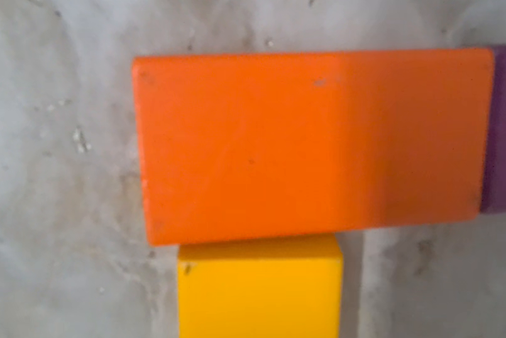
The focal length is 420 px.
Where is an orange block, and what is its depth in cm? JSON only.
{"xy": [301, 143], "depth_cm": 7.0}
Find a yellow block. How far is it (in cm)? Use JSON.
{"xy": [259, 292], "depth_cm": 7.4}
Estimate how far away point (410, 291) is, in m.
0.10
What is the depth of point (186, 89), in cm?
6.5
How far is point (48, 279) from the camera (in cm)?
8.4
